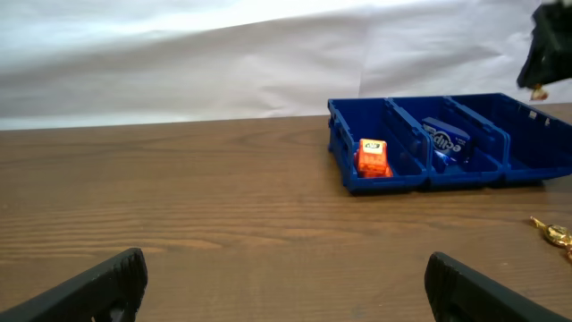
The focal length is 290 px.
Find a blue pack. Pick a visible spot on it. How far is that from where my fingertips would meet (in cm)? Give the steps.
Where the fingertips would meet: at (280, 269), depth ≈ 9.6 cm
Blue pack: at (451, 139), depth ≈ 41.7 cm
Forward = object depth - fingertip depth = 41.7 - 9.6 = 32.1 cm
Right of the fingertips ≈ 24.9 cm
Down from the fingertips ≈ -6.9 cm
Total distance = sqrt(forward^2 + right^2 + down^2) = sqrt(32.1^2 + 24.9^2 + (-6.9)^2) = 41.2 cm
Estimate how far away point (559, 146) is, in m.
0.381
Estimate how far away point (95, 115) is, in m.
0.593
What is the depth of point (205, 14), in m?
0.509
